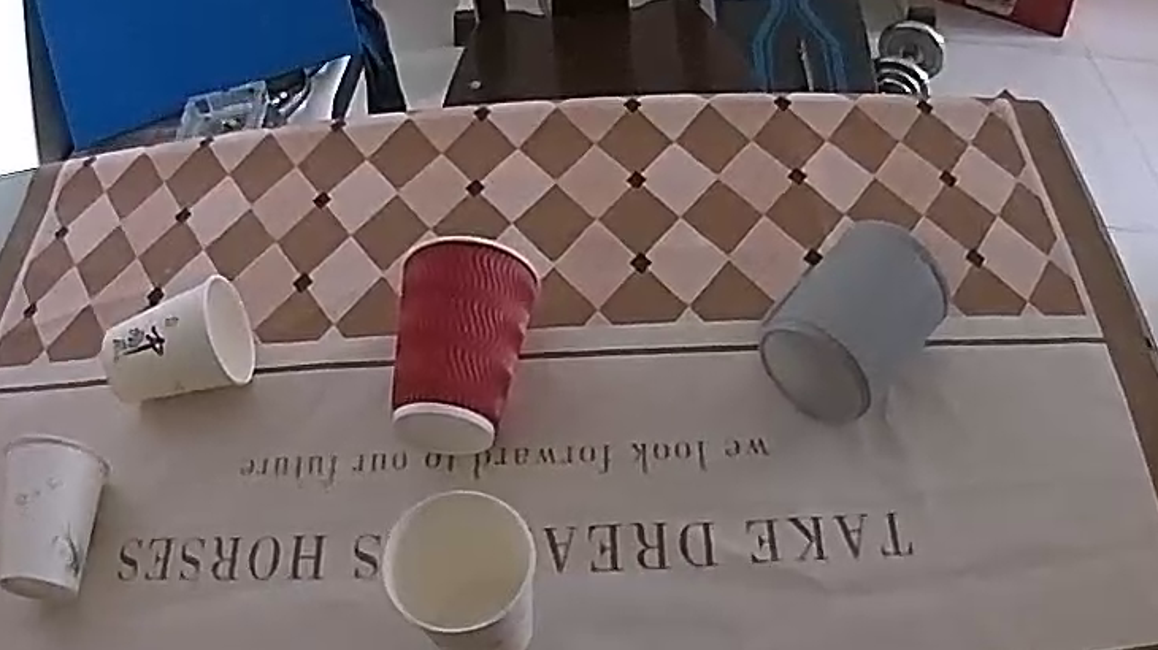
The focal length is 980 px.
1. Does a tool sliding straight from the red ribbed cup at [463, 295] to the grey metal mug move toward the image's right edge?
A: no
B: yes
B
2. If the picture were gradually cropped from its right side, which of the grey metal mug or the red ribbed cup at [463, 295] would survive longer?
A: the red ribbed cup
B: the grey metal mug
A
